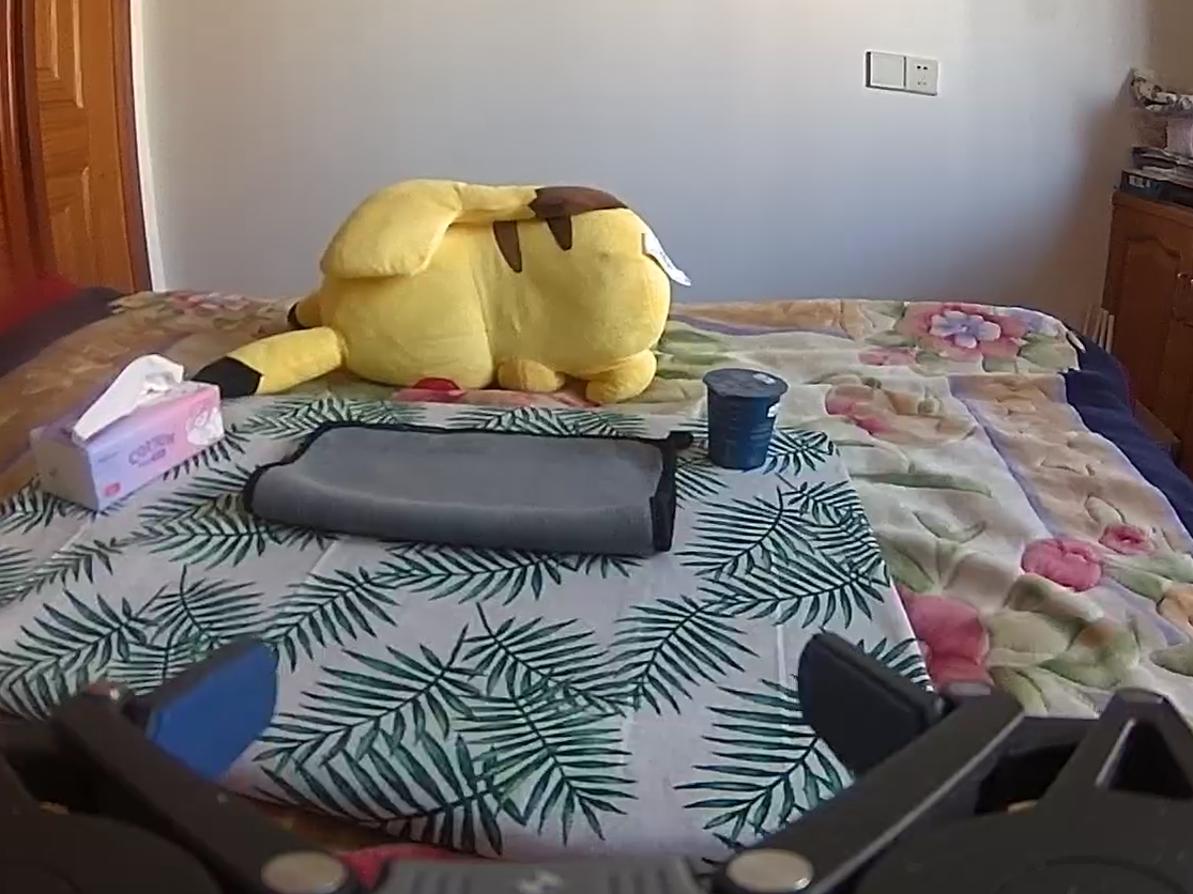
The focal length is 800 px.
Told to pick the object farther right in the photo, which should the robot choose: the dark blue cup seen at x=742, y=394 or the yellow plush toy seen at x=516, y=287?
the dark blue cup
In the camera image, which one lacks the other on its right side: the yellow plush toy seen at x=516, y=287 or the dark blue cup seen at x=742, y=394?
the dark blue cup
